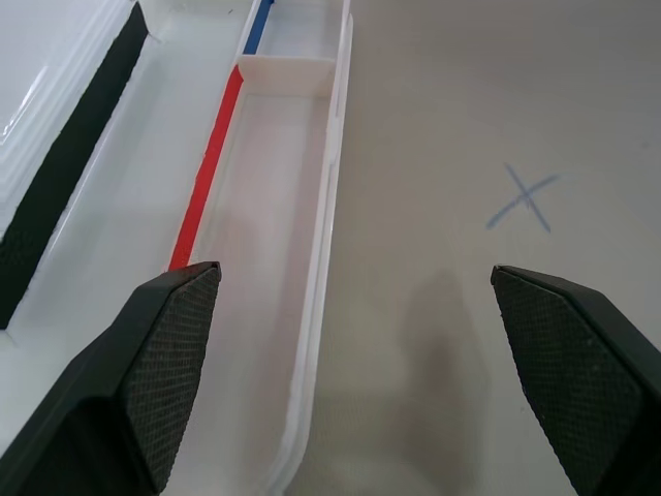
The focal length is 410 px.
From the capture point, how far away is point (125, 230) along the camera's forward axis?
5.13 inches

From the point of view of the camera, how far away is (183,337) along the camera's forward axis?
75 mm

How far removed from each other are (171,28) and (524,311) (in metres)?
0.19

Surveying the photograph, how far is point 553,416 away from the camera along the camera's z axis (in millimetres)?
75

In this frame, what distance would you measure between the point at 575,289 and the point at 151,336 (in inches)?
2.99

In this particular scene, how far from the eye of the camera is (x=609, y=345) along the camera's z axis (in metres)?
0.06

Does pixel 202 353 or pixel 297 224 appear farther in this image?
pixel 297 224

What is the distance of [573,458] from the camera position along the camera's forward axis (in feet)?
0.23

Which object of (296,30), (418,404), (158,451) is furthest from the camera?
(296,30)

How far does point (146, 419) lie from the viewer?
61 mm

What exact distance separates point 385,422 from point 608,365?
0.06 meters

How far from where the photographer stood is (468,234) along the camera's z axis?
13.9 centimetres

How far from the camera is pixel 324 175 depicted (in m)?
0.12

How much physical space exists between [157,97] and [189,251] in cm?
7.7

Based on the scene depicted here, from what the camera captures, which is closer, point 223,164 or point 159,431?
point 159,431

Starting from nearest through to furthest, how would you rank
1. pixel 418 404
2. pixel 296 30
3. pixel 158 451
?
pixel 158 451
pixel 418 404
pixel 296 30

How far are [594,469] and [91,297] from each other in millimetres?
122

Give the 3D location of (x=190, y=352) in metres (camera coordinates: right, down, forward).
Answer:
(-0.027, 0.020, 0.079)

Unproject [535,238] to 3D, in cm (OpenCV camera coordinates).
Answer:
(7.0, -0.4, 13.8)

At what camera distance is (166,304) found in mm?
70

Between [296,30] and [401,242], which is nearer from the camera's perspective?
[401,242]

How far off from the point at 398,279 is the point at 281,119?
80 millimetres

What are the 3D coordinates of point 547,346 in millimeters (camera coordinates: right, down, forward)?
(42, 19, 78)
